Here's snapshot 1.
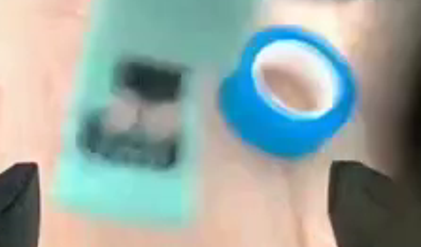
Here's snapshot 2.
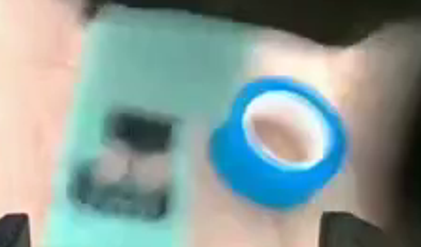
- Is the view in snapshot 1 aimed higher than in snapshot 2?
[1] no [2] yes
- [1] no
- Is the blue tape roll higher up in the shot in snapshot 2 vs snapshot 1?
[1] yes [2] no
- [2] no
